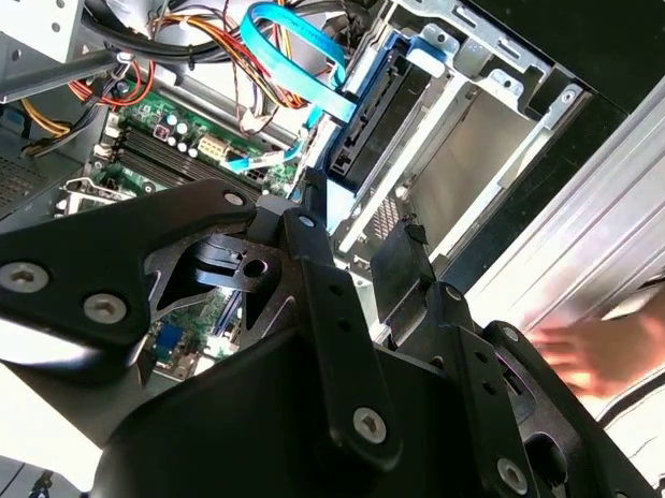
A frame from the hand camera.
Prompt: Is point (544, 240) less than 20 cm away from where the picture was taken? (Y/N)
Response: N

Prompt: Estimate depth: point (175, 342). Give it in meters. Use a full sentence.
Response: The estimated depth of point (175, 342) from the camera is 0.451 m.

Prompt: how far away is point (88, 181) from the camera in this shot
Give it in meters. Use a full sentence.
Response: From the viewpoint of this photo, point (88, 181) is 0.355 m away.

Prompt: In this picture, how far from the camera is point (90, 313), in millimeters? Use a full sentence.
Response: The z-distance from the camera to point (90, 313) is 63 mm.

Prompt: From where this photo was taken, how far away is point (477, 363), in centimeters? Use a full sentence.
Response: Seen from the camera, point (477, 363) lies at a depth of 9.1 cm.

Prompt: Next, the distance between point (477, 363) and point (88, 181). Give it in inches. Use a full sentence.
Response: The direct distance between point (477, 363) and point (88, 181) works out to 14.3 in.

